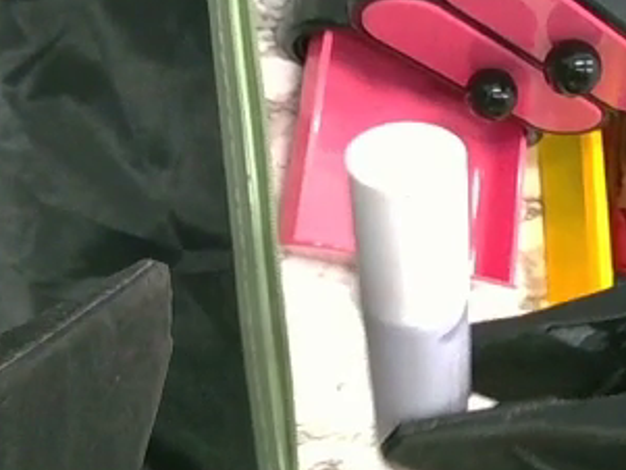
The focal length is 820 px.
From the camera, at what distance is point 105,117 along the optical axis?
374 millimetres

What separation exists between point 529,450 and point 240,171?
16.6cm

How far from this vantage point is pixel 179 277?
362 mm

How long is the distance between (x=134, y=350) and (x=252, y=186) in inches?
7.95

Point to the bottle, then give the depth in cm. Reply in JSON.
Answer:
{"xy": [414, 273], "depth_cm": 20.9}

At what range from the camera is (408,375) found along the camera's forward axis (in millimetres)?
230

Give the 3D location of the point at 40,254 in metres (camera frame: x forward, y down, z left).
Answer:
(0.377, 0.008, 0.117)

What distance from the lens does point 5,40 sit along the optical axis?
37.8cm

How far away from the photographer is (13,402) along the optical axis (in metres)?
0.102

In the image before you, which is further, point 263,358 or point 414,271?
point 263,358

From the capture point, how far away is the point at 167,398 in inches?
14.67

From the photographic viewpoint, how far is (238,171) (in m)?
0.340

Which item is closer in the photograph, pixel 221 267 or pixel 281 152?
pixel 221 267

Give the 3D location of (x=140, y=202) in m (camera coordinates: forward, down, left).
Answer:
(0.368, -0.015, 0.073)

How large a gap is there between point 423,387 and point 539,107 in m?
0.296

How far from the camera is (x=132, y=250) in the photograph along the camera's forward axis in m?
0.369

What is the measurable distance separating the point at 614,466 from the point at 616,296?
0.051m

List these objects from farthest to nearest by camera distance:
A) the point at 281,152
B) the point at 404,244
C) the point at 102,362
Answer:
the point at 281,152
the point at 404,244
the point at 102,362
